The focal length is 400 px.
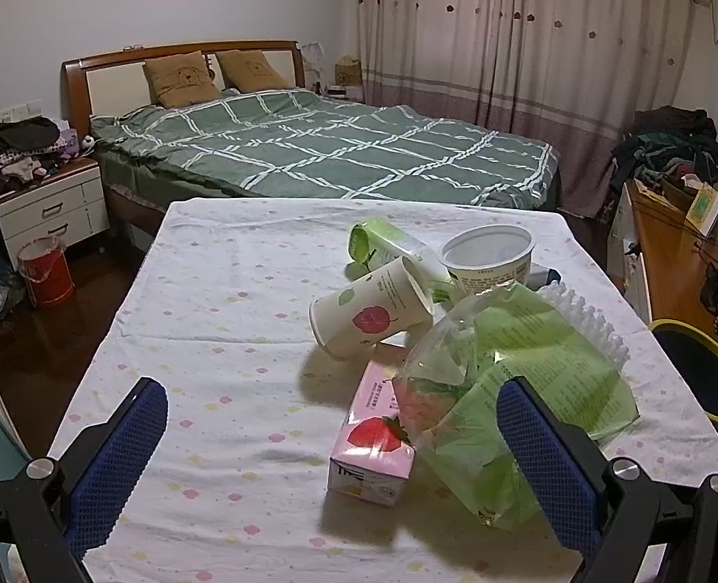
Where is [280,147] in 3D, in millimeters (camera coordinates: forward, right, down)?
(1564, -317, -592)

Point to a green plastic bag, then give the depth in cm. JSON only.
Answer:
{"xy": [472, 409], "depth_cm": 23.0}

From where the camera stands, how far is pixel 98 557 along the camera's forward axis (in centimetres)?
17.4

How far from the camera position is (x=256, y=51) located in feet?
8.051

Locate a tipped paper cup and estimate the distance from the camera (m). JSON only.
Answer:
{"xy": [368, 315], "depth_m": 0.307}

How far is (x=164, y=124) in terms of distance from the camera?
5.704ft

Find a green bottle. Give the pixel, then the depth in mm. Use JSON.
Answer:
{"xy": [382, 244], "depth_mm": 444}

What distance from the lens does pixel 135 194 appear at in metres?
1.537

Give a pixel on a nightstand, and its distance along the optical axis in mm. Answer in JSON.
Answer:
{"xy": [50, 210], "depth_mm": 1443}

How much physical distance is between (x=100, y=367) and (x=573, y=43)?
130.73 inches

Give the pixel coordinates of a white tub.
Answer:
(487,260)

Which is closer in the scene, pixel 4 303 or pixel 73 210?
pixel 4 303

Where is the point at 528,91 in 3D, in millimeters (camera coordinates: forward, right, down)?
(2658, 1346, -1518)

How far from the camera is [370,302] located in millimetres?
308

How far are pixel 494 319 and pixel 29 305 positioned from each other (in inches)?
78.21

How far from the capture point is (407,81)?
3117 millimetres

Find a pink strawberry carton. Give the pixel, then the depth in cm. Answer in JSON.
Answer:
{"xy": [371, 446], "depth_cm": 23.5}

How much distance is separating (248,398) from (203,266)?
0.215m

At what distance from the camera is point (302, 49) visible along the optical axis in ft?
9.494

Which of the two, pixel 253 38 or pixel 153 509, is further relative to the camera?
pixel 253 38

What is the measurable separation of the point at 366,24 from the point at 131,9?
2.106m

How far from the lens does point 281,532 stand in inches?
8.63

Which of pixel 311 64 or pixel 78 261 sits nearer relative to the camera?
pixel 78 261
